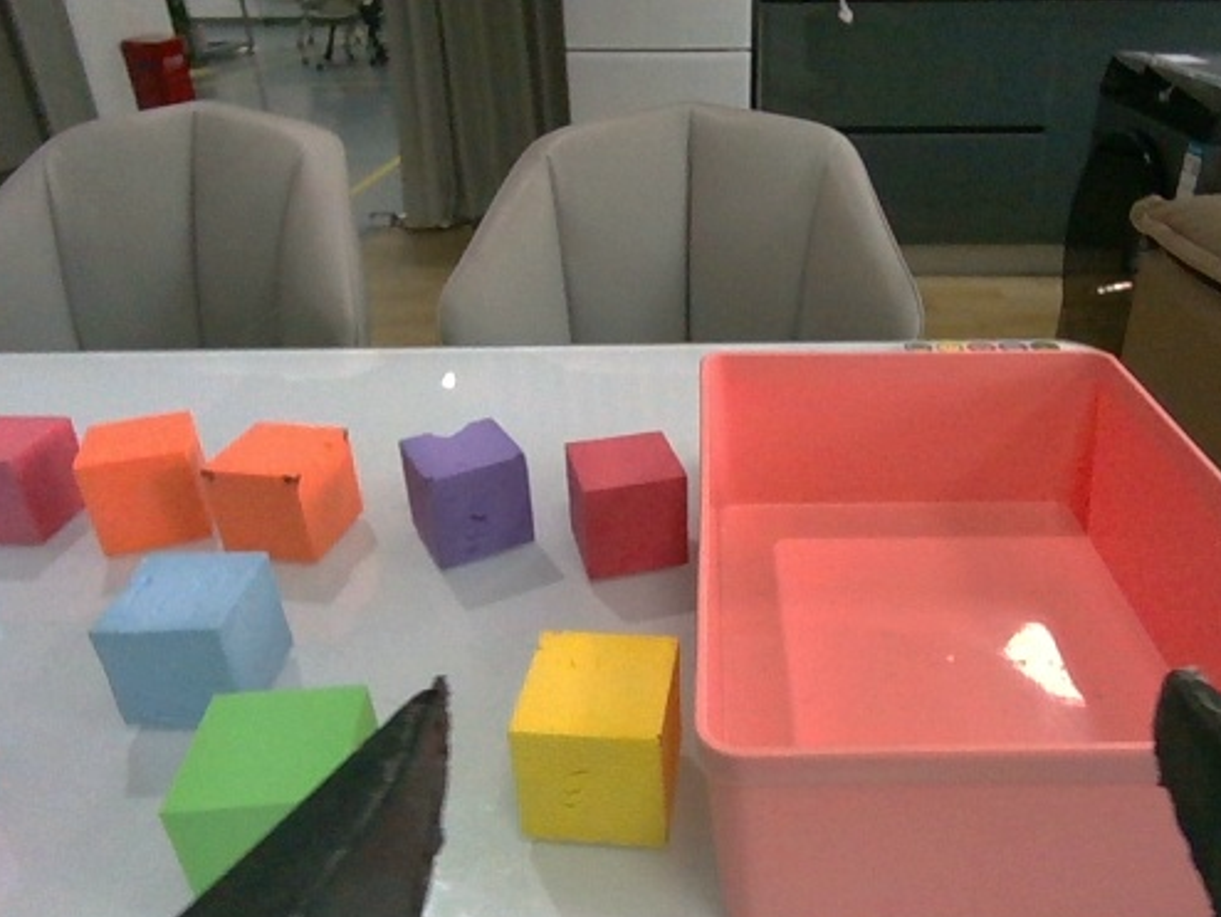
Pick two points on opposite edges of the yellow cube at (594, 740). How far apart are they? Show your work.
Actual span ≈ 8.5 cm
Edge pixels: (590, 841), (599, 634)
Apparent span = √((599 − 590)² + (841 − 634)²) = 207 px
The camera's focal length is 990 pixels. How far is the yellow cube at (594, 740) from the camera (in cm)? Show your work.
Depth = focal length × actual span / apparent span = 990 × 8.5 / 207 = 40.7 cm
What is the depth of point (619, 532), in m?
0.555
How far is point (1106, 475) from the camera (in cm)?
57.8
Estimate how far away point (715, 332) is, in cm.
106.9
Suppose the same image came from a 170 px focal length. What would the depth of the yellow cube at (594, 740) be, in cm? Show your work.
Depth = focal length × actual span / apparent span = 170 × 8.5 / 207 = 7.0 cm
